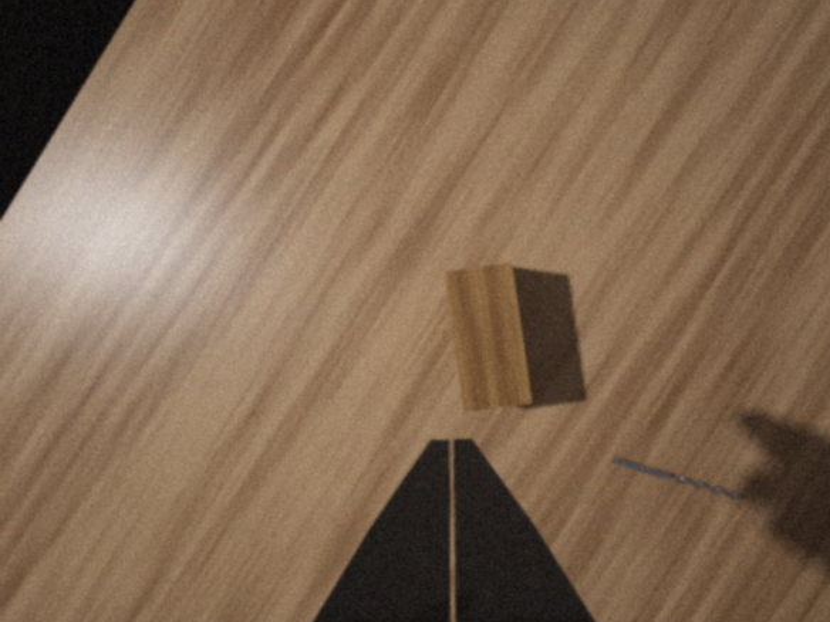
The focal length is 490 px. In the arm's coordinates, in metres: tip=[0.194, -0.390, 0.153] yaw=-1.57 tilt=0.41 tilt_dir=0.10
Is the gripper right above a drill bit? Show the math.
Drill bit: at (671, 477)
Spot straight below the gripper: (461, 370)
Error right in the image ≈ 0.090 m
Error up in the image ≈ -0.053 m
Image right, in the arm's axes = (cos(yaw), sin(yaw)) = (cos(-1.57), sin(-1.57)) = (0.001, -1.000)
Image up, in the arm's axes = (-sin(yaw), cos(yaw)) = (1.000, 0.001)
Move = error right · image right + error up · image up = 0.090 · (0.001, -1.000) + (-0.053) · (1.000, 0.001) = (-0.053, -0.090) m
Goal = tip + move = (0.194, -0.390) + (-0.053, -0.090) = (0.141, -0.480) m
Distance to move = √((-0.053)² + (-0.090)²) = 0.104 m
Lined up (within 0.02 m)? 0.104 ≥ 0.02, so no
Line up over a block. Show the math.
Block: at (488, 337)
Spot straight below the gripper: (461, 370)
Error right in the image ≈ 0.010 m
Error up in the image ≈ 0.013 m
Image right, in the arm's axes = (cos(yaw), sin(yaw)) = (cos(-1.57), sin(-1.57)) = (0.001, -1.000)
Image up, in the arm's axes = (-sin(yaw), cos(yaw)) = (1.000, 0.001)
Move = error right · image right + error up · image up = 0.010 · (0.001, -1.000) + 0.013 · (1.000, 0.001) = (0.013, -0.010) m
Goal = tip + move = (0.194, -0.390) + (0.013, -0.010) = (0.207, -0.400) m
Distance to move = √(0.013² + (-0.010)²) = 0.016 m
Already lined up (within 0.02 m)? 0.016 < 0.02, so yes
